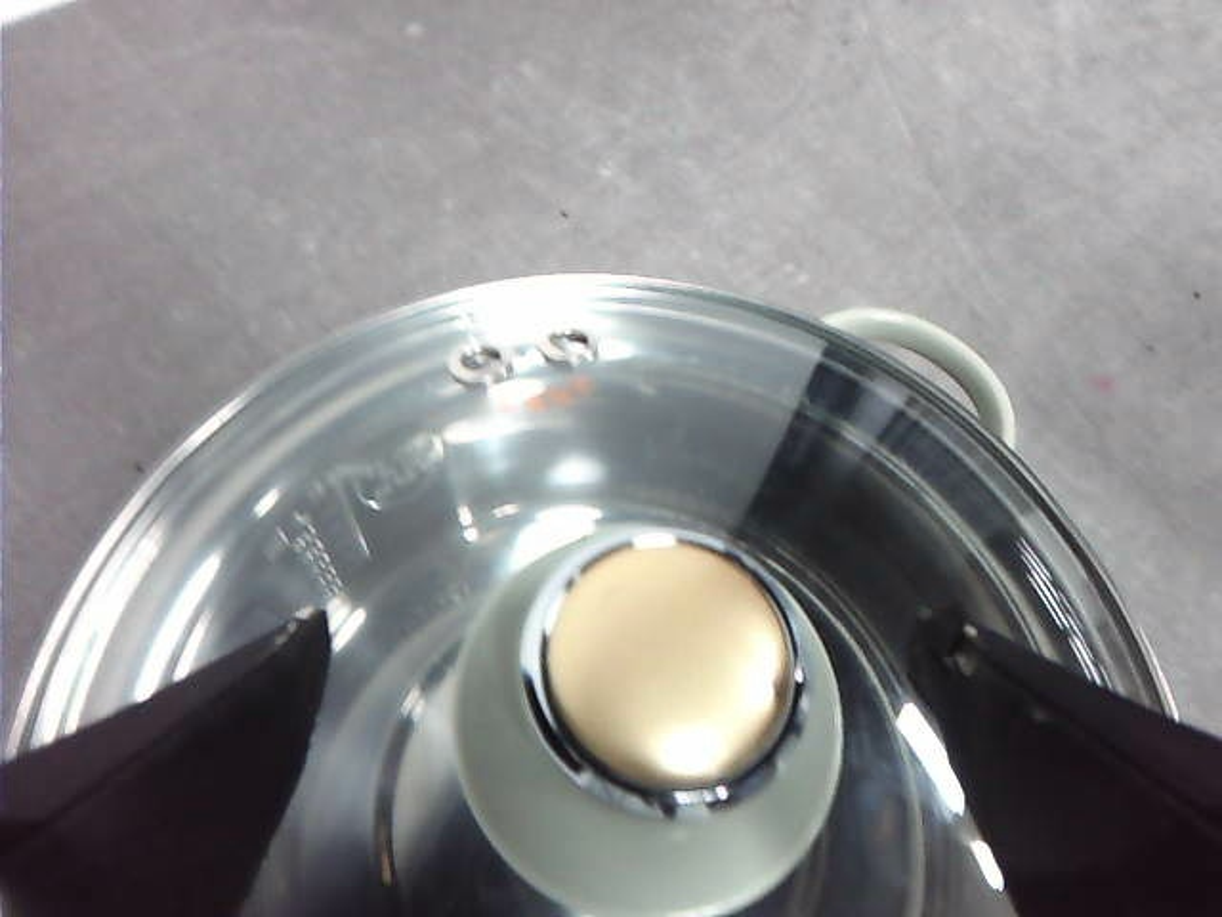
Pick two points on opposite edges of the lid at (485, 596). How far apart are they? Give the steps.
Physical size ≈ 23.9 cm
Opposite edges: (67, 596), (1114, 596)
Apparent size = 1114 − 67 = 1047 px
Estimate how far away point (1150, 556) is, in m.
0.378
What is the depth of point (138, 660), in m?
0.188
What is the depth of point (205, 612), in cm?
19.6
